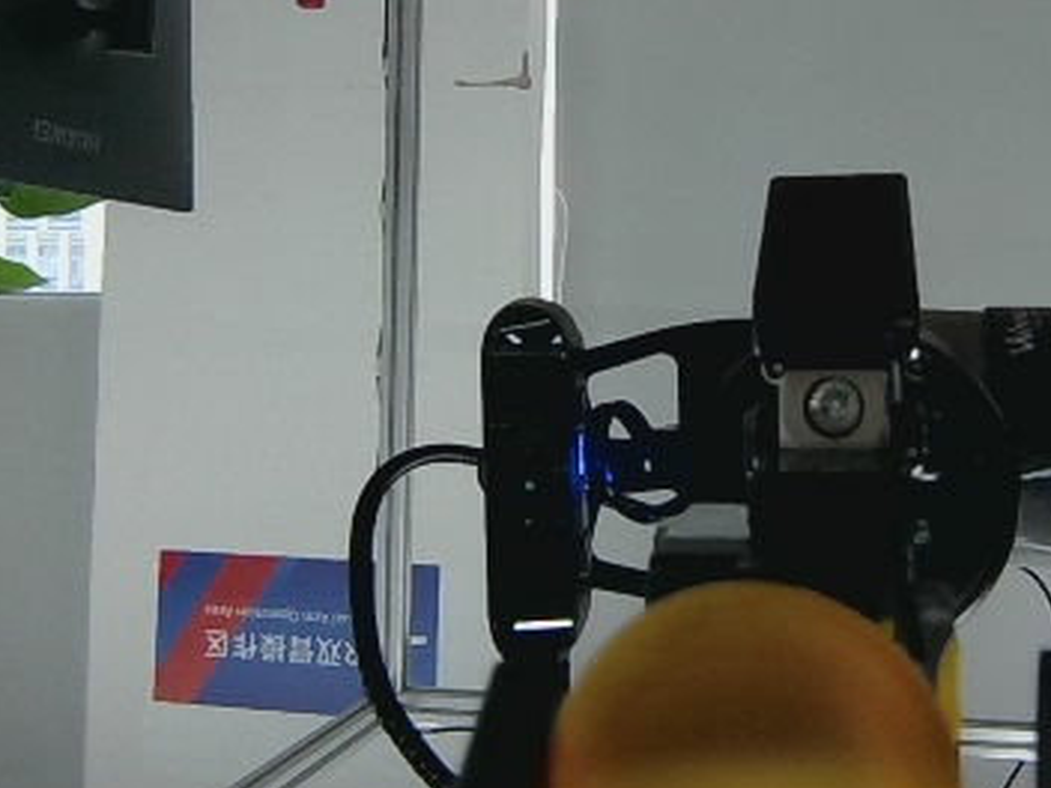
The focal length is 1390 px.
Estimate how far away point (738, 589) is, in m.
0.15
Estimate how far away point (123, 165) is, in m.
1.38
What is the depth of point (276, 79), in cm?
271.2
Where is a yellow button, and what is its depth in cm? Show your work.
Location: (756, 756)
Edge pixels: (550, 765), (956, 765)
Span in the image = 956 - 550 = 406 px
True span ≈ 4.0 cm
Depth = focal length × true span / span in the image = 1390 × 4.0 / 406 = 13.7 cm
